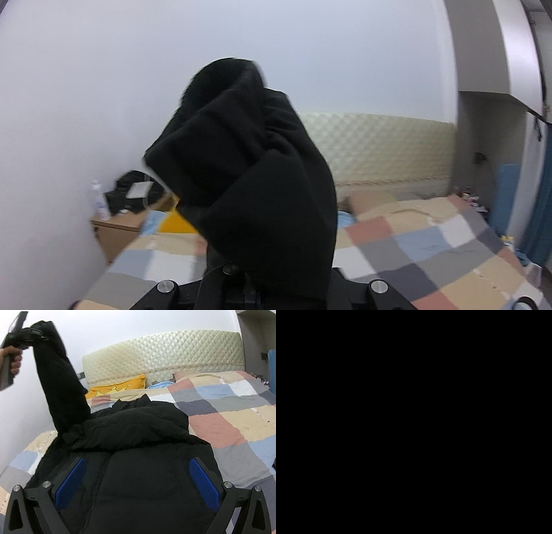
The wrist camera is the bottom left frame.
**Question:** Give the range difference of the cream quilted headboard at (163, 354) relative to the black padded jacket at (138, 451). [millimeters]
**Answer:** The extra depth of the cream quilted headboard at (163, 354) over the black padded jacket at (138, 451) is 671mm.

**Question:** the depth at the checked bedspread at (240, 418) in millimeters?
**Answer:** The scene depth at the checked bedspread at (240, 418) is 416mm.

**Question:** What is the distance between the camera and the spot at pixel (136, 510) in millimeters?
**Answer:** The image puts the spot at pixel (136, 510) at a depth of 191mm.

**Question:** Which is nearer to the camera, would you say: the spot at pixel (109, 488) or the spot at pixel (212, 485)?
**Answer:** Of the spot at pixel (109, 488) and the spot at pixel (212, 485), the shallower in depth is the spot at pixel (212, 485).

